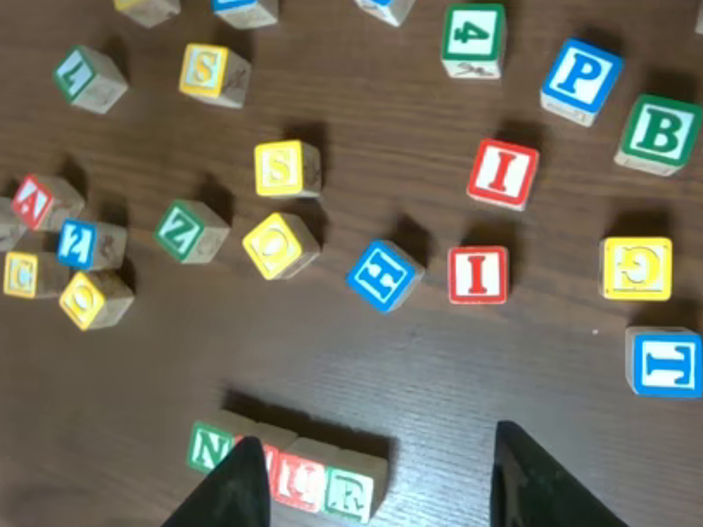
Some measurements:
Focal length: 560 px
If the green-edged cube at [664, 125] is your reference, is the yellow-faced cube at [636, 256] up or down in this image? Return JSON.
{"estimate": "down"}
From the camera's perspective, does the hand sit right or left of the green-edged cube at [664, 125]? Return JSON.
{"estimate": "left"}
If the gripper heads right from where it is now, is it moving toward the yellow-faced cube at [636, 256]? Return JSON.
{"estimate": true}
